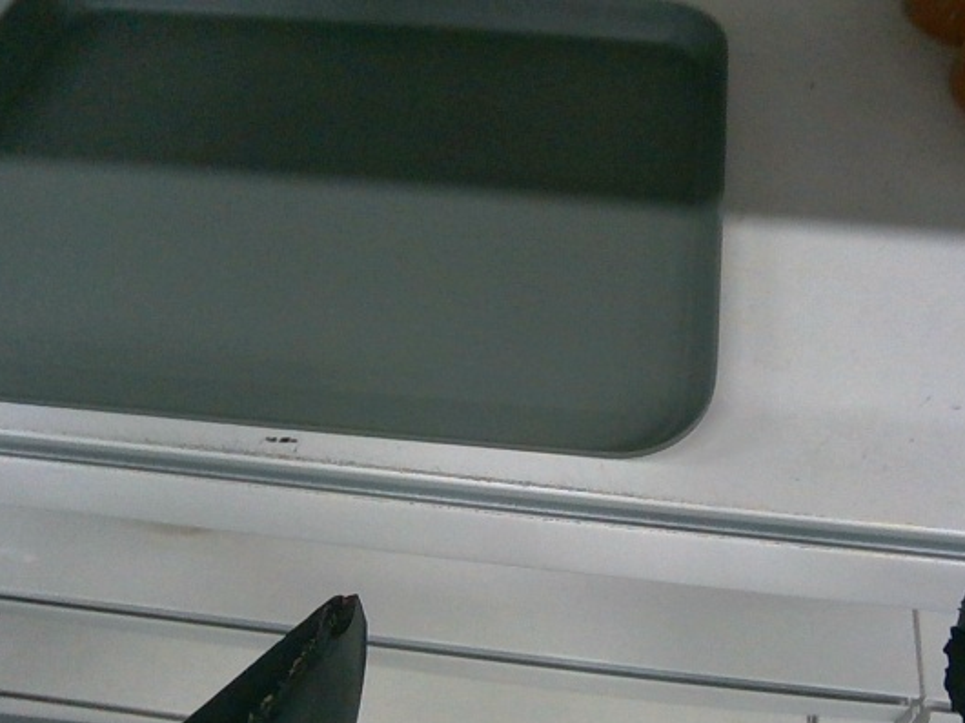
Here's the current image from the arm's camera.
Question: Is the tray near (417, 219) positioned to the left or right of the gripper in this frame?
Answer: Left

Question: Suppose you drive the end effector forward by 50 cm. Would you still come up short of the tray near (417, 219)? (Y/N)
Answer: N

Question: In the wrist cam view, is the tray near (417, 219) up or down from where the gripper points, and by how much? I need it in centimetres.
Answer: Up 0.1 cm

